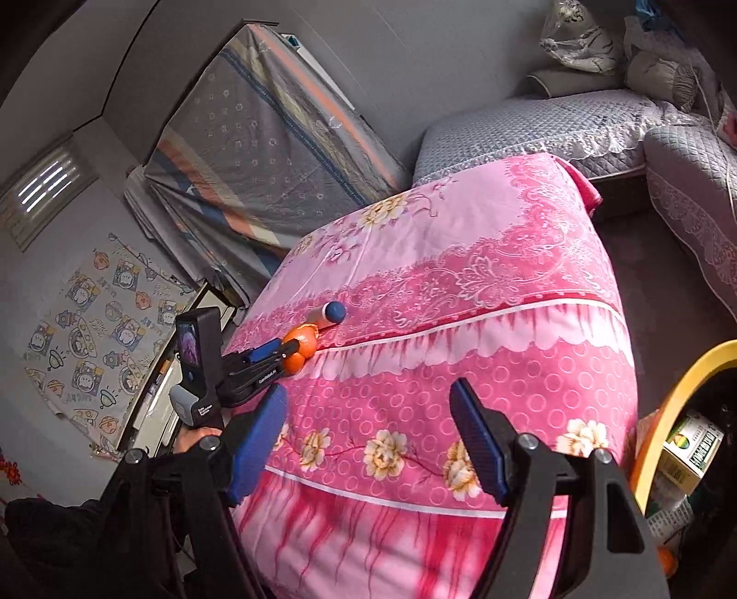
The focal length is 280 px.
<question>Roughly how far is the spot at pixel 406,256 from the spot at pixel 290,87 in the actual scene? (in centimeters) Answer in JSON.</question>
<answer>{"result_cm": 128.6}</answer>
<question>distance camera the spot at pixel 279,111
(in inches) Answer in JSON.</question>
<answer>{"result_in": 45.2}</answer>
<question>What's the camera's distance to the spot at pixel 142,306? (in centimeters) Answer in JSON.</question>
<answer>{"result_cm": 190.9}</answer>
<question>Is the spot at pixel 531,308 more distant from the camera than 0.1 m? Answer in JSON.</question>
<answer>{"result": true}</answer>
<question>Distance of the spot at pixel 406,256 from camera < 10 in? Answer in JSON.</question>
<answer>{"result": false}</answer>
